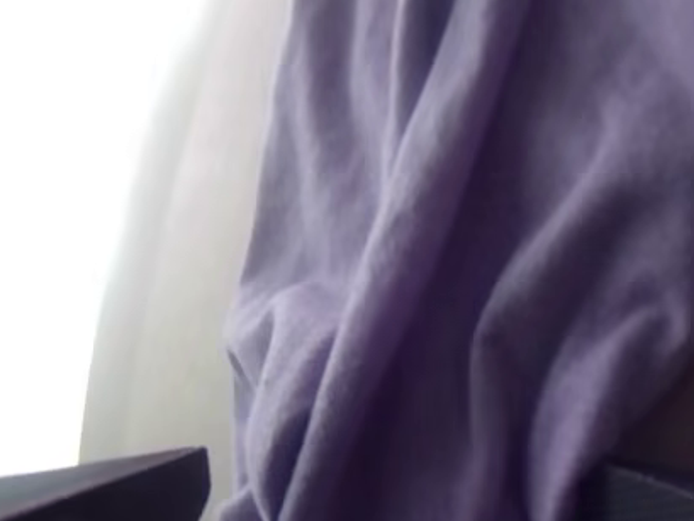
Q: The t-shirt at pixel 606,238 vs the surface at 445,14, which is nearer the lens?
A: t-shirt at pixel 606,238
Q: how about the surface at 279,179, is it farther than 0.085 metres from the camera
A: Yep.
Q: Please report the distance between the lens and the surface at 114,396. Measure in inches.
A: 14.1
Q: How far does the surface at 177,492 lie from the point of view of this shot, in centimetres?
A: 9.0
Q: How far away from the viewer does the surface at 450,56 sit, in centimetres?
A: 13.5
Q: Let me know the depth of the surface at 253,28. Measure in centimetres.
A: 30.8
